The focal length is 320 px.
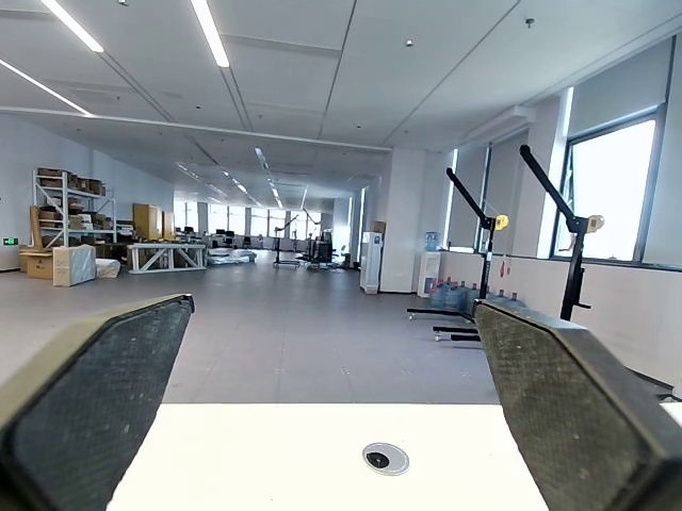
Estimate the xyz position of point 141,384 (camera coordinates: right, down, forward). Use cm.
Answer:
(-4.4, 2.3, 7.2)

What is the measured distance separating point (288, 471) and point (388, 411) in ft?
0.634

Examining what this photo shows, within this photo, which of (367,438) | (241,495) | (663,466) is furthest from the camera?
(367,438)

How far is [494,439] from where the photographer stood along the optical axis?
45.4cm

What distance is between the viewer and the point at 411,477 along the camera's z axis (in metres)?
0.371

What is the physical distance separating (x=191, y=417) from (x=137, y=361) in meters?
0.450

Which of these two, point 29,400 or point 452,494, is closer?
point 29,400

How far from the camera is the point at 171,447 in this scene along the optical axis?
39.1 cm

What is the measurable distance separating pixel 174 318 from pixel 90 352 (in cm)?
3.1

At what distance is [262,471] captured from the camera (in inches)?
14.34

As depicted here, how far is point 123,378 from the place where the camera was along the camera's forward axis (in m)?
0.065

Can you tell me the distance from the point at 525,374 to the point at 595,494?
0.025m

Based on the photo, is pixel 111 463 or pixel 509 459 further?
pixel 509 459

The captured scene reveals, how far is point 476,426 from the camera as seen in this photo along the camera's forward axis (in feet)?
1.582

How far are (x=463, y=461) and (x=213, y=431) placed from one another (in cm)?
32.1

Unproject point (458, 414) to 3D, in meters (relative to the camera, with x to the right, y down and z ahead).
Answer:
(0.187, 0.216, 0.514)

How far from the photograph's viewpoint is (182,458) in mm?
374

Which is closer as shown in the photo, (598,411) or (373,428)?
(598,411)

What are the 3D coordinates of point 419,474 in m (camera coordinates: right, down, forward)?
(0.091, 0.227, 0.376)

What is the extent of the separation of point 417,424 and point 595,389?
473mm

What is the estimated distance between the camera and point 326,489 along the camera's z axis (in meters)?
0.346

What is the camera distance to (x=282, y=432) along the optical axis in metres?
0.434

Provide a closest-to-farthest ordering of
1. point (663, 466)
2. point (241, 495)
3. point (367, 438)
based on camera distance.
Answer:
point (663, 466) → point (241, 495) → point (367, 438)
